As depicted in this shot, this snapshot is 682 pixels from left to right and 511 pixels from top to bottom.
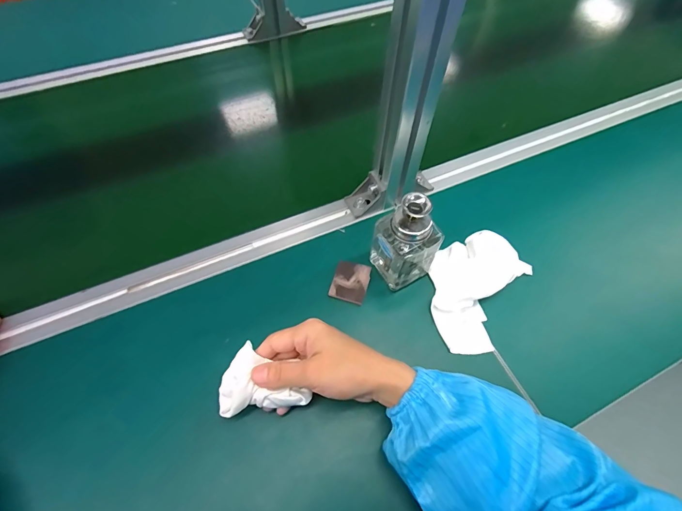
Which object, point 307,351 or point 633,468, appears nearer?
point 307,351

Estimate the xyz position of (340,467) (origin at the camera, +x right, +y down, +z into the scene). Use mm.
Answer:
(0, 192, 321)

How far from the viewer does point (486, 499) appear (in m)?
0.260

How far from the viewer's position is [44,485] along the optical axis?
0.309 m

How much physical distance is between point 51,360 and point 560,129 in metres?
0.710

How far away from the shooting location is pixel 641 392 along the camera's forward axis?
105.7 centimetres

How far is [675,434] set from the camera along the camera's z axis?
0.990 m

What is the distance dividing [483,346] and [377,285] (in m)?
0.128

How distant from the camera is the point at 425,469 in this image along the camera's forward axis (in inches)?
10.84

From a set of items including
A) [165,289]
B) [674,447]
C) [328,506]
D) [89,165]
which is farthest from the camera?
[674,447]

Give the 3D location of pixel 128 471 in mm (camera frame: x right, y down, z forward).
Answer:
(-194, 197, 324)

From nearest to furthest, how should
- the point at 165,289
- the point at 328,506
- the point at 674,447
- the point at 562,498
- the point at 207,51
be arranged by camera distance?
the point at 562,498
the point at 328,506
the point at 165,289
the point at 207,51
the point at 674,447

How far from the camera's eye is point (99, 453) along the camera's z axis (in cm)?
32.8

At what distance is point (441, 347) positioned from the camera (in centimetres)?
36.8

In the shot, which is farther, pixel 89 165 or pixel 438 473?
pixel 89 165

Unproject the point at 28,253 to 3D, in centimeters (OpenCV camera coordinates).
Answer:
(-40.0, -0.2, 45.4)

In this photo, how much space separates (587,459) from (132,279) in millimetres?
461

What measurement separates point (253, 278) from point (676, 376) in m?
1.249

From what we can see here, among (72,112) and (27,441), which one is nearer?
(27,441)

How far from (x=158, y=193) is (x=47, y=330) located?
234 mm

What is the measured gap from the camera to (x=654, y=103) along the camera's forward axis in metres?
0.565

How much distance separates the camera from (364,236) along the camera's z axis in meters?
0.429

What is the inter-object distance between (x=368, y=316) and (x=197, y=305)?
0.190 m
